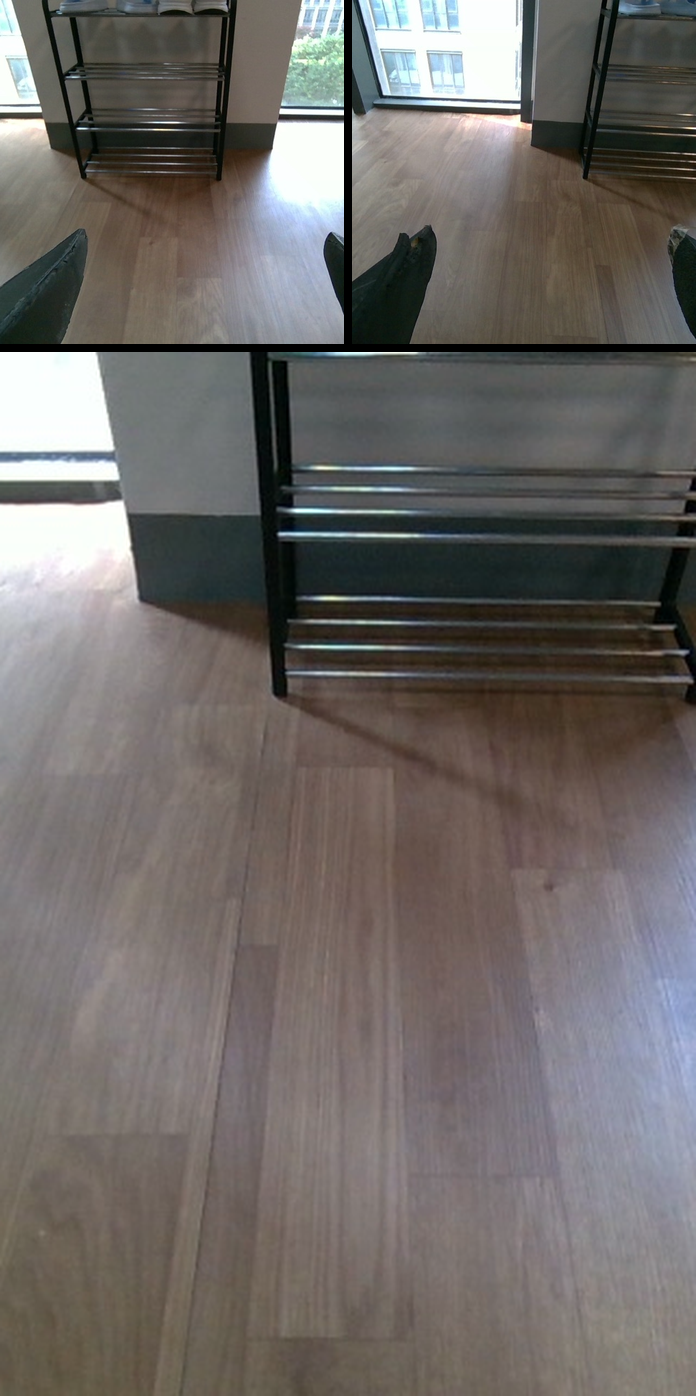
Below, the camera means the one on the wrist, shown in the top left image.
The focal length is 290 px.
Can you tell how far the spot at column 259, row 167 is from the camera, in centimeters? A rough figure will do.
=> 110
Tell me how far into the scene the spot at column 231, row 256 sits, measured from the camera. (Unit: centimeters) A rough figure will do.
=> 74
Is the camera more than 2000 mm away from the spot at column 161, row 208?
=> No.
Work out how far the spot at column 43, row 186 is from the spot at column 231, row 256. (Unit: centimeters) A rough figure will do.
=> 69
